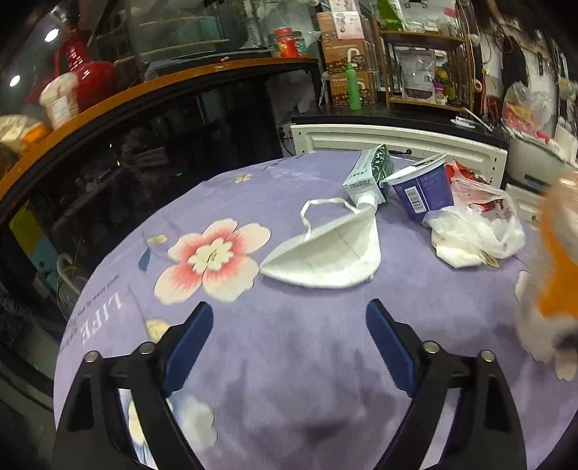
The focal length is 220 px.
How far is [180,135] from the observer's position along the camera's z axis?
1.365 metres

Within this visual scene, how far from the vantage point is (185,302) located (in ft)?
0.735

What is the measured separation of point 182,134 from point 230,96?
475 millimetres

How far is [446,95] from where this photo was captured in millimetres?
571

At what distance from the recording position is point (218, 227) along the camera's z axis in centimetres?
32.3

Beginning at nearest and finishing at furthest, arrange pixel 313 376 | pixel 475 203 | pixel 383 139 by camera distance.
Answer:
1. pixel 313 376
2. pixel 475 203
3. pixel 383 139

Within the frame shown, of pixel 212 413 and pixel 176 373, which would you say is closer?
pixel 176 373

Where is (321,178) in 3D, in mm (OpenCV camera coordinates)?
(54, -110, 370)

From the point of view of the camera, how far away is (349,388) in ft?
0.437

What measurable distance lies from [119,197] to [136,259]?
1118 mm

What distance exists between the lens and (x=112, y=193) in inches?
41.29

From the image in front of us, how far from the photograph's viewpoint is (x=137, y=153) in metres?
1.562

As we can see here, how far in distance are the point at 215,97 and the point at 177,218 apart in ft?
4.455

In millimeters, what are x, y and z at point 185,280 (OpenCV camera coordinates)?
(-129, 46, 251)

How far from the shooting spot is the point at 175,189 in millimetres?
1348

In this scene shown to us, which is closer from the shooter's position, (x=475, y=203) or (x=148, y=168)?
(x=475, y=203)

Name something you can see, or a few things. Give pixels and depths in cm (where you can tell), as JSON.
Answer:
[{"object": "white cabinet", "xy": [398, 141], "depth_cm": 59.2}, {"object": "green-and-white carton", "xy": [368, 173], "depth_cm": 25.4}, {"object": "blue yogurt cup", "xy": [422, 192], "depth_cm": 20.4}, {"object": "white face mask", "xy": [332, 253]}, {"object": "white plastic bag", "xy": [476, 230], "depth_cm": 17.3}]

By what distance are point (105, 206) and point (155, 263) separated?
1.130 metres
